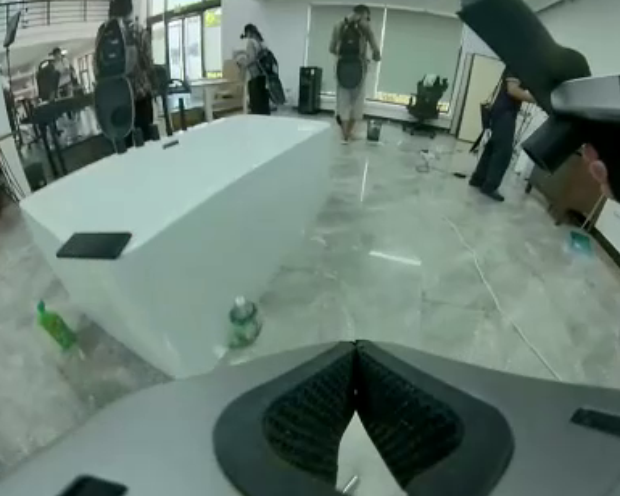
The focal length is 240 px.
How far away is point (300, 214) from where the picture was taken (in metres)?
1.249

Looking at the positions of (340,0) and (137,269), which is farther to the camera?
(340,0)

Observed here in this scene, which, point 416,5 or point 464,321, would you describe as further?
point 416,5

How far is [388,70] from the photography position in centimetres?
363.5

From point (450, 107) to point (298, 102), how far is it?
9.609 ft

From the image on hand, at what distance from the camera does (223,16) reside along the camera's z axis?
12.021 ft

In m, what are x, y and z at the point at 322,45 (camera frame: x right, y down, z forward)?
(0.108, -3.732, 3.658)

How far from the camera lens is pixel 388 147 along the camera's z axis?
9.219ft

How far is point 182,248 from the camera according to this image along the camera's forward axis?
0.556 m

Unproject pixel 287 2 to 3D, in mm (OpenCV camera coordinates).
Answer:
(-626, -4516, 3292)

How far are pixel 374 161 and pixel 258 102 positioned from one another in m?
1.851

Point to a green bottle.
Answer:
[55, 327]

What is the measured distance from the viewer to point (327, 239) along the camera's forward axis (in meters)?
1.367

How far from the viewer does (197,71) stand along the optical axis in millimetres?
4401

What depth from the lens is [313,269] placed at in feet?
3.894

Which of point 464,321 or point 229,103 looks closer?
point 464,321

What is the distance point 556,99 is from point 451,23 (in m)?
5.098

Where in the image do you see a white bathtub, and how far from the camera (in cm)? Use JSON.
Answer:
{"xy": [177, 216], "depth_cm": 52.8}

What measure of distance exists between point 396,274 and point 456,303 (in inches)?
12.42
